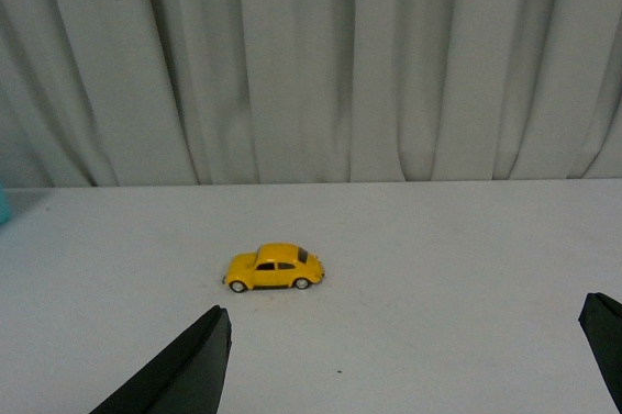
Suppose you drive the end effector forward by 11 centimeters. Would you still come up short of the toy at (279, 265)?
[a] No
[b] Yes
[b] Yes
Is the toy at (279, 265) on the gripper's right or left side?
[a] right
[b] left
[b] left
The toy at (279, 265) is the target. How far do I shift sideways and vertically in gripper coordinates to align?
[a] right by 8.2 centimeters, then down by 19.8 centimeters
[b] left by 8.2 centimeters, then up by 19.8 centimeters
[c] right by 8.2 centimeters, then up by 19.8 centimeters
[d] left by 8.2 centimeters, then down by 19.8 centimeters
[d] left by 8.2 centimeters, then down by 19.8 centimeters
